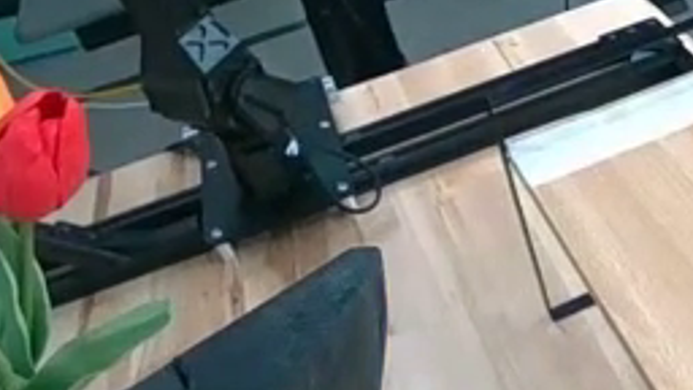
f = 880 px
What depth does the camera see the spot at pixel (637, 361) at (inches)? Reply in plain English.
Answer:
The depth is 14.1 inches.
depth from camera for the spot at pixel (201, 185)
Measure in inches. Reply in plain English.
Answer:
Looks like 32.4 inches.
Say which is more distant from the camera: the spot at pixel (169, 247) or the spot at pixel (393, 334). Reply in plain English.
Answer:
Probably the spot at pixel (169, 247).
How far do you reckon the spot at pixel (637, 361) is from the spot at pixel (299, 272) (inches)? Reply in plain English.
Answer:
Around 15.5 inches.
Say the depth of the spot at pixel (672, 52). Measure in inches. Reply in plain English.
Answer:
It's 30.0 inches away.
